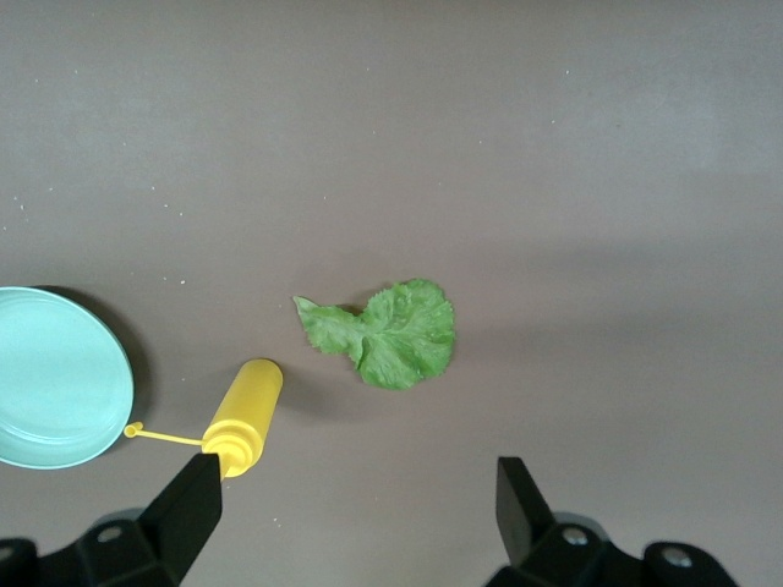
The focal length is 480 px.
If the photo is flipped horizontally, on which side of the yellow squeeze bottle at (245,416) would the ruffled green lettuce leaf at (388,333) appear: left or right?
left
From the camera's view, the yellow squeeze bottle at (245,416) is on which side of the ruffled green lettuce leaf at (388,333): right or left?
left
